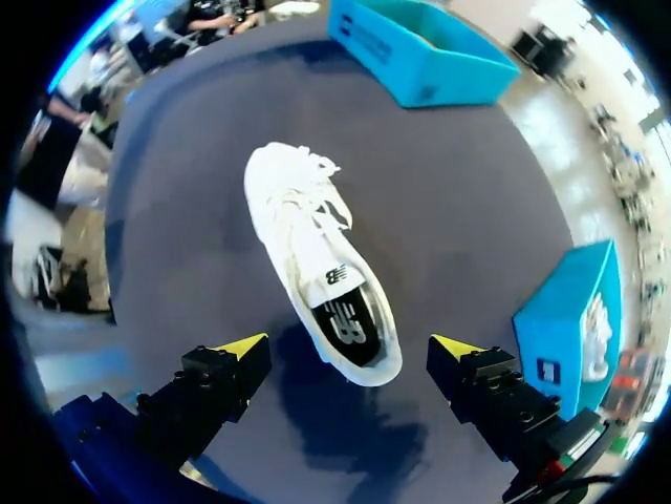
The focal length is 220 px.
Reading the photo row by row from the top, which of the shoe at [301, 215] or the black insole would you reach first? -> the shoe
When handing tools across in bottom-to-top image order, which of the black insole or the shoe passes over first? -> the black insole
